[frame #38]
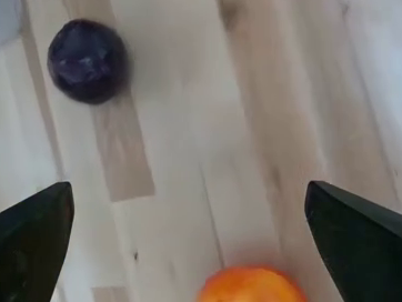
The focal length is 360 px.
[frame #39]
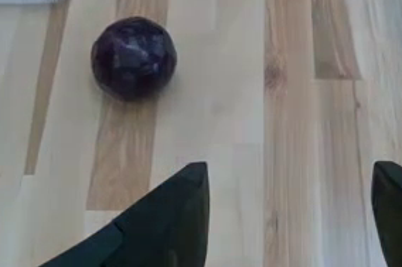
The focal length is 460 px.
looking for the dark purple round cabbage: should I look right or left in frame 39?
left

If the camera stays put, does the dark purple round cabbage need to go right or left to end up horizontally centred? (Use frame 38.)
right

